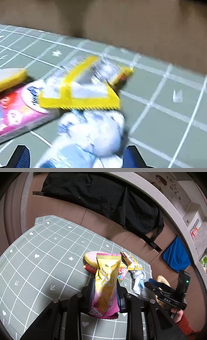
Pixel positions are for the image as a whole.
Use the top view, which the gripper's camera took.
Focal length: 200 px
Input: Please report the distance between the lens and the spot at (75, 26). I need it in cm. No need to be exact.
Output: Looks like 33cm.
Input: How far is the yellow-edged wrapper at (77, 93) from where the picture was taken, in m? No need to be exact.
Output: Around 0.18m.
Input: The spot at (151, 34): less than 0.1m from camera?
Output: no
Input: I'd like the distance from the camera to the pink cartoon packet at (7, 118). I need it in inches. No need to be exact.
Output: I'd estimate 7in.
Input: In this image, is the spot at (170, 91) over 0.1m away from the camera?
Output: yes
